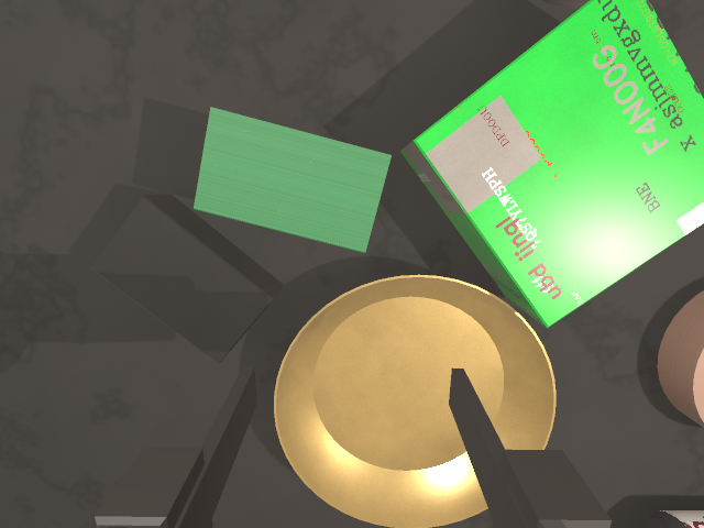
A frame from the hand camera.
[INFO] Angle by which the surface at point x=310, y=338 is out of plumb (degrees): 39
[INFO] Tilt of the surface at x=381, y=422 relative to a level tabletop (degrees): 0
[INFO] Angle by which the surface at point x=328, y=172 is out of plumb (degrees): 90
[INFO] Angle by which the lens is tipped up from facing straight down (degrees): 12
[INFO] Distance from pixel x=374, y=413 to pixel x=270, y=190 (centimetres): 14.6
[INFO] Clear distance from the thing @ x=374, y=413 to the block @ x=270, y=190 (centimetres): 1.9
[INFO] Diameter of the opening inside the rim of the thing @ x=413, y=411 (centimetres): 14.6
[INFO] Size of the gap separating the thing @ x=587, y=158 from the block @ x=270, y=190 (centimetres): 1.1
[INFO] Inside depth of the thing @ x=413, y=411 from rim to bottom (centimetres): 2.3
